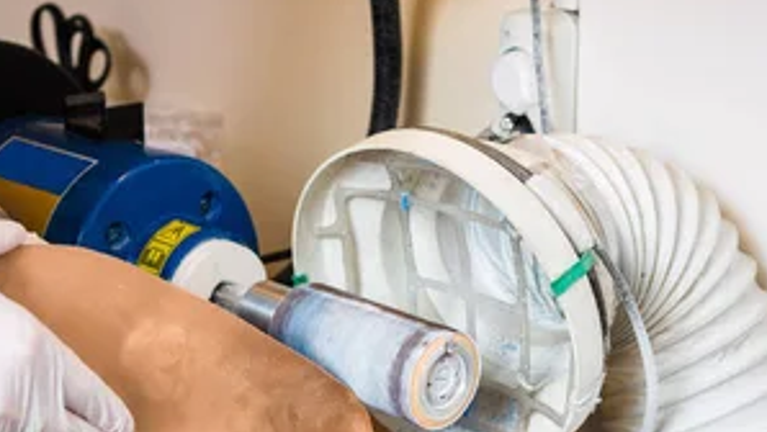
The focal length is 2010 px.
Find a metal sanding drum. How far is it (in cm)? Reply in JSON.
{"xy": [371, 351], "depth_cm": 89.0}
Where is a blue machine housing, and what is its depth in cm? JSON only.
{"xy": [106, 217], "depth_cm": 102.4}
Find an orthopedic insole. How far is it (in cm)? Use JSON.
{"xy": [196, 374], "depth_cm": 89.5}
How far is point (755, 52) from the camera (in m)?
1.048
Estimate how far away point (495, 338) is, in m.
1.017
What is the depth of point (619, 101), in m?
1.117
